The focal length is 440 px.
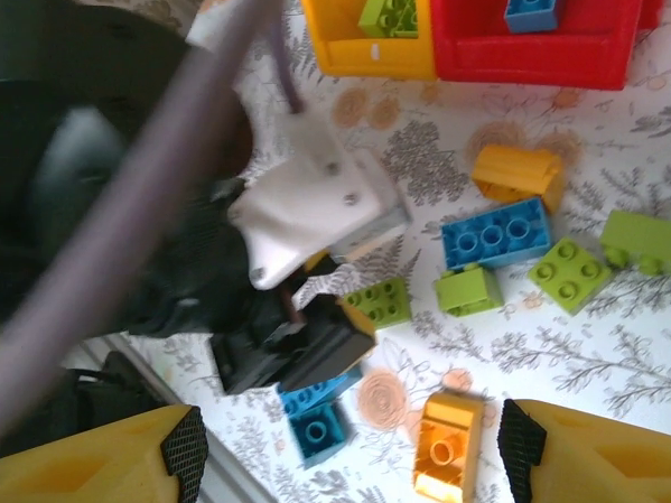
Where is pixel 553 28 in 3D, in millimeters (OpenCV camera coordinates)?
(147, -150, 289)

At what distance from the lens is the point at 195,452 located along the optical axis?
0.293ft

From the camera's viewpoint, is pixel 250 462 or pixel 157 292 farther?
pixel 250 462

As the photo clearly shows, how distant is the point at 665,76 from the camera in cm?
25.0

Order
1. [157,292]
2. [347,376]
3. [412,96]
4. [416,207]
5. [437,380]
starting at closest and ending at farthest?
[157,292], [437,380], [347,376], [416,207], [412,96]

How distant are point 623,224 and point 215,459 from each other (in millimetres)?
365

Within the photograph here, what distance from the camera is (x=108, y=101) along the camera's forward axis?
4.00 inches

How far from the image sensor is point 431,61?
306 mm

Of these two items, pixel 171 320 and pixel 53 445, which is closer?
pixel 53 445

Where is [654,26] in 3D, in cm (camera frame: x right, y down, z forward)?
(19.1, -13.5, 25.6)

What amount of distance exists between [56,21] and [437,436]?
0.259 metres

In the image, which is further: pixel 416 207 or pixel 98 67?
pixel 416 207

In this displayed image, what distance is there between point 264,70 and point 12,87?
0.434 meters

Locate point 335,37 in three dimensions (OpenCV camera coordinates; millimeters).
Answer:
(0, -184, 376)

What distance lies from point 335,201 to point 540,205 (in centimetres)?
13.4

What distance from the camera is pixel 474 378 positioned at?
0.273 meters

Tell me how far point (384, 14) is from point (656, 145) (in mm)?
227

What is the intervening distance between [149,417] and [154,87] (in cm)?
8.0

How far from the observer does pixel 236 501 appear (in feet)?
1.188

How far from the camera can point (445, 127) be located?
331 millimetres

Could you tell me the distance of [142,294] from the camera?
177mm

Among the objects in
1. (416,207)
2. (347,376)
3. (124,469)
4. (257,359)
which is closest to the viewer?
(124,469)

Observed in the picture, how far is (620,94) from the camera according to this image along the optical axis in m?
0.262
